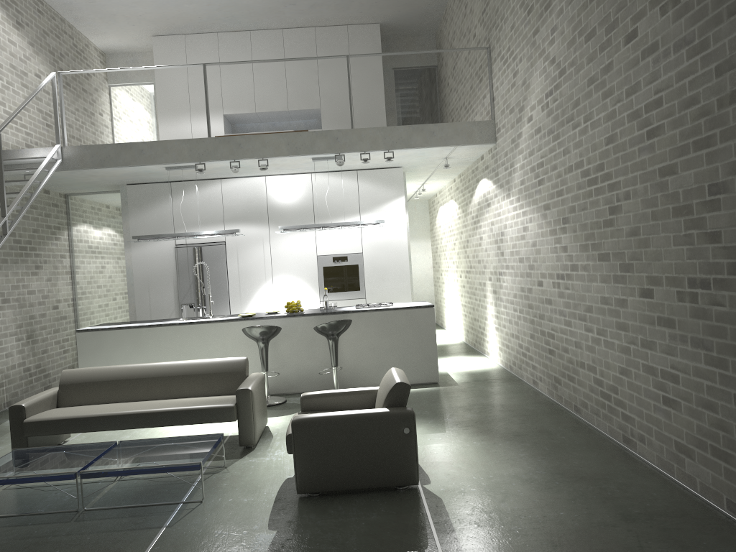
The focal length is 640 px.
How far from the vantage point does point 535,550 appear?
3.28 meters

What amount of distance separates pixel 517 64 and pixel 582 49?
1.97 meters

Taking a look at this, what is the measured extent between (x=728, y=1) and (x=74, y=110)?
33.8 ft

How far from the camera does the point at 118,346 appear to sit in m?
7.80

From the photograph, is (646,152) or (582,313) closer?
(646,152)

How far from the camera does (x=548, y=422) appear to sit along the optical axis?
5736 millimetres

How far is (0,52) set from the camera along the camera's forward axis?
28.1 ft

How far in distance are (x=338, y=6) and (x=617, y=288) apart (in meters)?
8.12

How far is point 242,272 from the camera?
382 inches

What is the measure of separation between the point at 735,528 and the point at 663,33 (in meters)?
2.87

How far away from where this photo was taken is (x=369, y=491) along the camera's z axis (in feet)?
14.1

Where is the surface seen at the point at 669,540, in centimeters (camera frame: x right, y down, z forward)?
(156, 137, 330)

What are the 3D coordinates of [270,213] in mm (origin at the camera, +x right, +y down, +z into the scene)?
(-1484, -959, 9716)

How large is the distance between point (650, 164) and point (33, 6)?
30.8 ft

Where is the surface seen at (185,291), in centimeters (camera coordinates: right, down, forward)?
(-277, 23, 965)

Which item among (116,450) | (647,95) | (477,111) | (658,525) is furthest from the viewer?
(477,111)

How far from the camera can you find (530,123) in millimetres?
6767

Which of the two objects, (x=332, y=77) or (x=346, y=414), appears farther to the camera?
(x=332, y=77)

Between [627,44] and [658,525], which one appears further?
[627,44]

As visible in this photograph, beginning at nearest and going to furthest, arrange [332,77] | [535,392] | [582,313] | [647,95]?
[647,95], [582,313], [535,392], [332,77]

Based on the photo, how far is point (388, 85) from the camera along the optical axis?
41.5 ft

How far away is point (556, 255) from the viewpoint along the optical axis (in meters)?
6.20

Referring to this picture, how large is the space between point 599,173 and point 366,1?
285 inches
